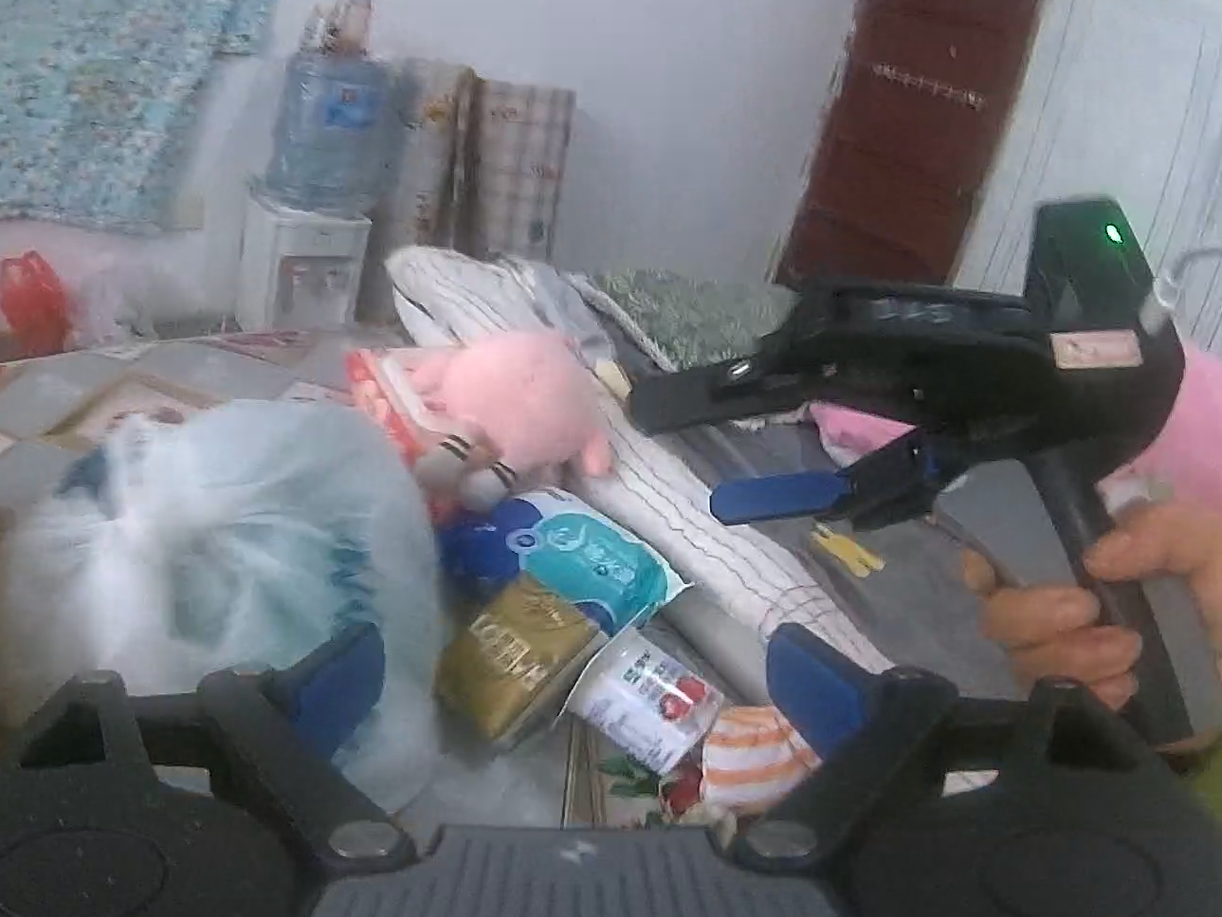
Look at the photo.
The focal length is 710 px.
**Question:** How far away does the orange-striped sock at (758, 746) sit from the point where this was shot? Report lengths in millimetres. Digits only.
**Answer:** 300

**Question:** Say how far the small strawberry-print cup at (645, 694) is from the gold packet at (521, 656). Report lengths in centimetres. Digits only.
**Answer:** 6.2

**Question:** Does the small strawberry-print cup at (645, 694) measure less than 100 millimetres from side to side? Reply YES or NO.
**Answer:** YES.

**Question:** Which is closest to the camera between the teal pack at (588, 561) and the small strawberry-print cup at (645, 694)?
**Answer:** small strawberry-print cup

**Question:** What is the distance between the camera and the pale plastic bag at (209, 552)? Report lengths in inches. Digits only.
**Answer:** 9.1

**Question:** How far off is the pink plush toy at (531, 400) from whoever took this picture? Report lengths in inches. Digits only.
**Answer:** 16.5

